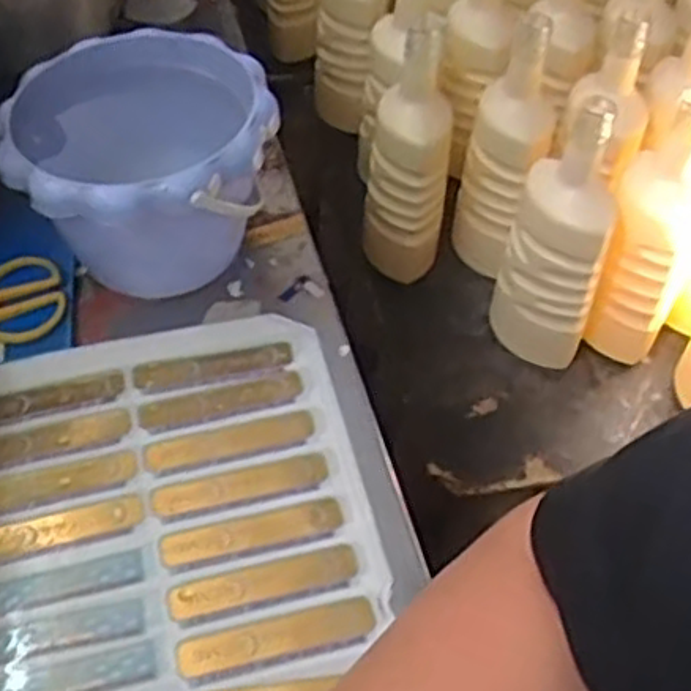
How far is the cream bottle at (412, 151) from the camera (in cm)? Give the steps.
Edge pixels: (426, 25), (395, 281)
True size ≈ 23.3 cm
Size in pixels = √((426 - 395)² + (281 - 25)²) = 258 px
Focal length ≈ 910 px
Depth = focal length · true size / size in pixels = 910 · 23.3 / 258 = 82.2 cm
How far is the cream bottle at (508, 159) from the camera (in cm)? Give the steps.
Edge pixels: (541, 13), (479, 273)
True size ≈ 24.3 cm
Size in pixels = √((541 - 479)² + (273 - 13)²) = 267 px
Depth = focal length · true size / size in pixels = 910 · 24.3 / 267 = 82.8 cm
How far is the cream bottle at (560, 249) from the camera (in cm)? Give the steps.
Edge pixels: (600, 95), (524, 360)
True size ≈ 23.5 cm
Size in pixels = √((600 - 524)² + (360 - 95)²) = 276 px
Depth = focal length · true size / size in pixels = 910 · 23.5 / 276 = 77.5 cm
